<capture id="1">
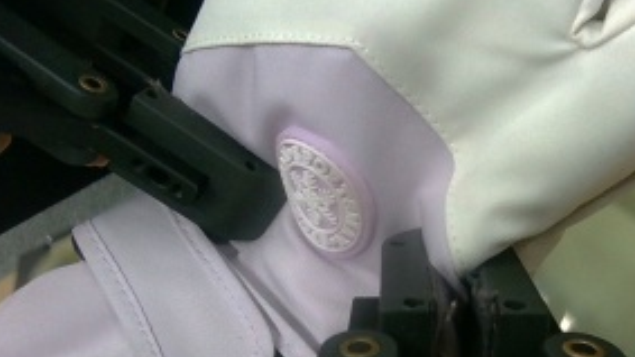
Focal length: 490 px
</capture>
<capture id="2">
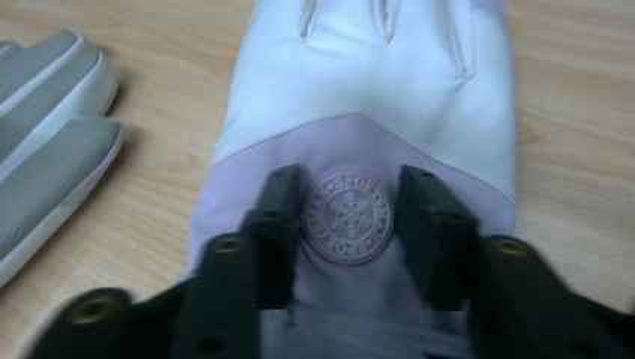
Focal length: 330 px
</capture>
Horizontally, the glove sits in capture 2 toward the left.
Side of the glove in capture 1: right.
